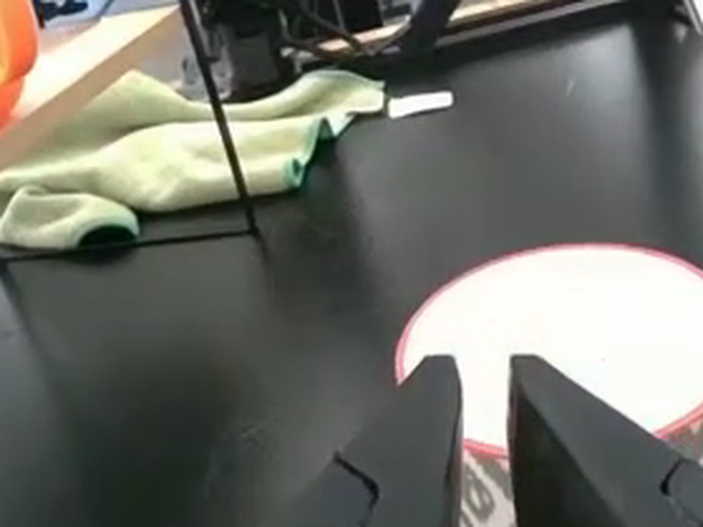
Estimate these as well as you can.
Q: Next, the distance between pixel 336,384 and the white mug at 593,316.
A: 20.2 centimetres
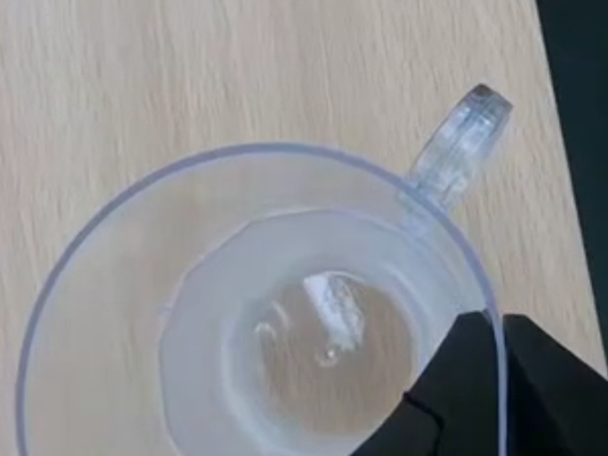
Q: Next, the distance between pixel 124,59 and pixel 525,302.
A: 13.0 centimetres
